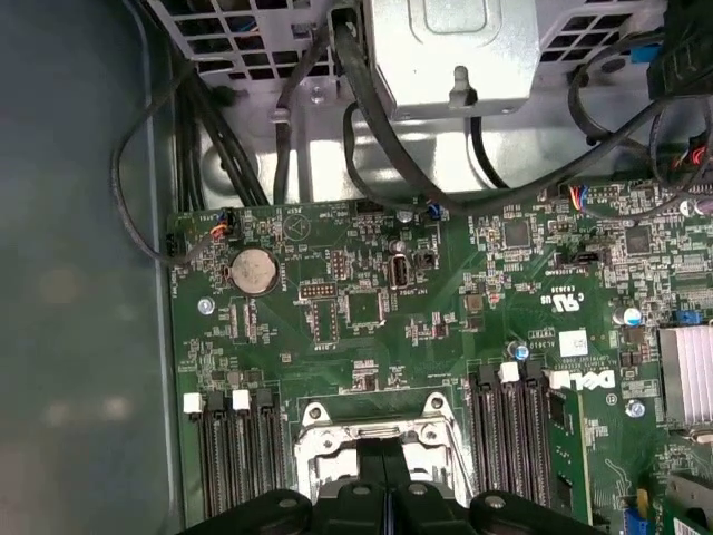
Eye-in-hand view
How far do you reckon pixel <638, 273> is from the green motherboard at <368, 301>?
~12.9 centimetres.
Depth to the green motherboard at <368, 301>, please.
~20.5 centimetres.
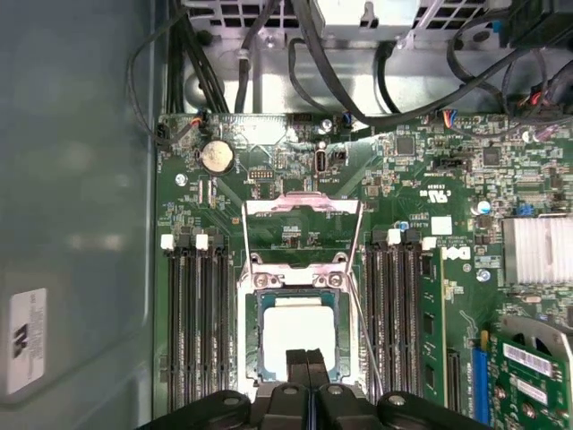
How far do you reckon the cpu at <297, 334> is from the load plate at <303, 225>?
~6.7 centimetres.
Depth to the thin retention lever at <371, 351>, please.
~22.1 centimetres.
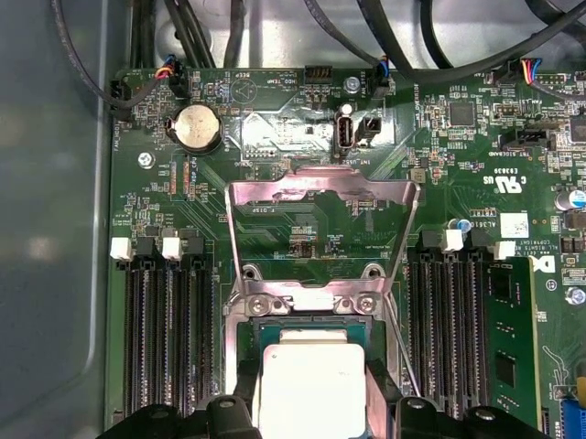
How far do you reckon the cpu at <311, 375> is from the raised metal load plate at <320, 230>?
~6.1 centimetres.
Depth to the raised metal load plate at <320, 230>, please.
~16.4 centimetres.
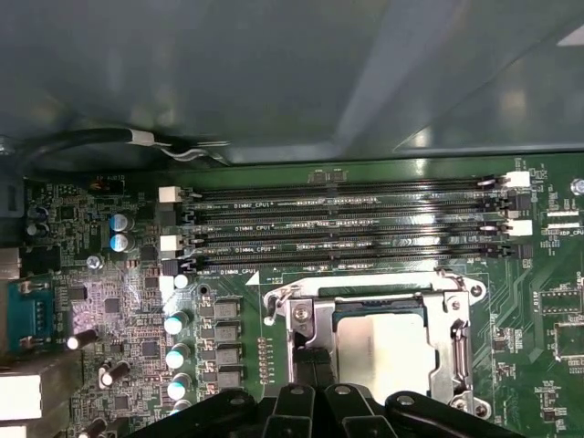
How far do you reckon pixel <373, 362> is from the cpu at <388, 343>?
~1.1 centimetres.
Depth to the cpu at <388, 343>, please.
~15.9 centimetres.
